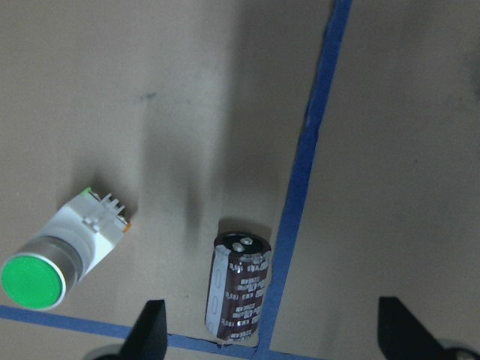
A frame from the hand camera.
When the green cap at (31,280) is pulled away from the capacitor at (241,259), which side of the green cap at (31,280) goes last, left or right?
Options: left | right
right
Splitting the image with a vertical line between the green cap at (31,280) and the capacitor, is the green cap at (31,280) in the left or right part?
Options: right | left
left
